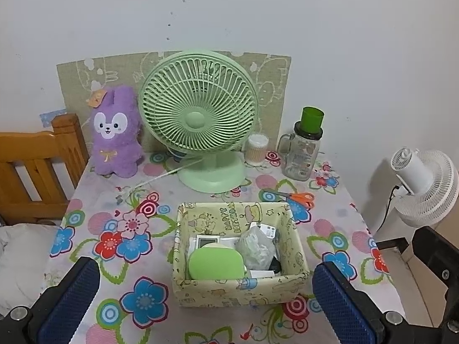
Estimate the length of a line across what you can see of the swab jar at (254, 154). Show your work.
True size: about 8.8 cm
Opposite edges: (253, 166), (258, 133)
Size in the image = sqrt((258 - 253)^2 + (166 - 133)^2) = 33 px
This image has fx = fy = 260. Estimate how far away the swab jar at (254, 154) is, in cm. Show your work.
Distance = focal length * true size / size in the image = 260 * 8.8 / 33 = 69.3 cm
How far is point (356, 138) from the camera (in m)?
0.735
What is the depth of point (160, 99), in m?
0.414
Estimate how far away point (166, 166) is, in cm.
68.0
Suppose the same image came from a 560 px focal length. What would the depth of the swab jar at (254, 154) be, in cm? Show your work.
Distance = focal length * true size / size in the image = 560 * 8.8 / 33 = 149.3 cm
